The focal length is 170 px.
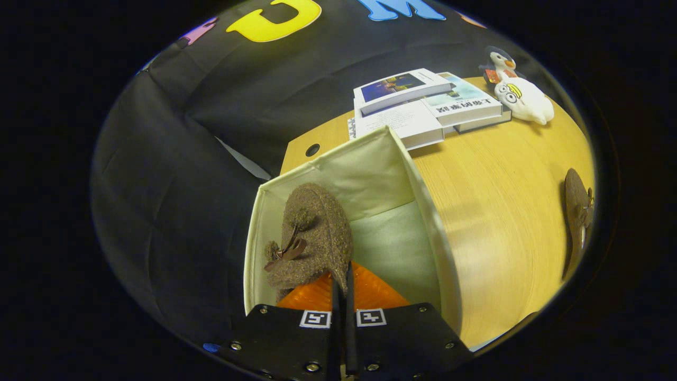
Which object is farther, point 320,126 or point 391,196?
point 320,126

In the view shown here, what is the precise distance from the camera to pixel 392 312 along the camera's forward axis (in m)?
0.06

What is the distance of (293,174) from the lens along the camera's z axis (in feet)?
0.69

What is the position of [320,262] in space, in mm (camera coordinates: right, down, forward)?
(-17, 54, 117)

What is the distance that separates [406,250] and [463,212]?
0.11m

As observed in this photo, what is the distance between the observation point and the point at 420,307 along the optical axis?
6.2 cm

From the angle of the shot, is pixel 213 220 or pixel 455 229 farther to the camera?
pixel 213 220

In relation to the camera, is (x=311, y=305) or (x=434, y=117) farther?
(x=434, y=117)

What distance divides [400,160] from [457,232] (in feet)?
0.51

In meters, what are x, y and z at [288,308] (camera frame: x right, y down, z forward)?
(-0.027, 0.063, 0.066)

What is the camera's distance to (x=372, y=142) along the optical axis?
0.17 metres

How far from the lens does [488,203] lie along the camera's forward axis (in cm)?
20.6

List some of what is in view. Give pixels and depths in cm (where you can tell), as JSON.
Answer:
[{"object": "open storage box", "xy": [423, 211]}, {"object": "white plush toy", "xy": [523, 98]}, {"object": "wooden bench", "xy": [502, 190]}, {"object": "brown felt shoe", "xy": [312, 238], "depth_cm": 13.5}, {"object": "small penguin toy", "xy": [497, 63]}]

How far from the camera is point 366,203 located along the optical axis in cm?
26.4

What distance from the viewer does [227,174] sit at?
70.0 centimetres

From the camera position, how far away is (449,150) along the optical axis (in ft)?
0.92

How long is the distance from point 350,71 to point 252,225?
2.079ft

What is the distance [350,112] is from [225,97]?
55.7 centimetres
